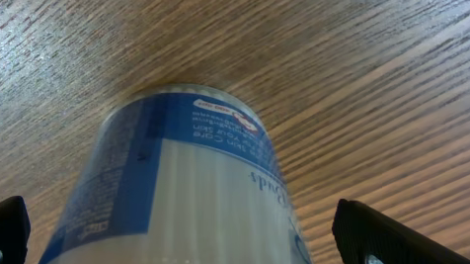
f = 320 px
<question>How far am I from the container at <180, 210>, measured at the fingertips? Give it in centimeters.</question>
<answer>2.7 cm</answer>
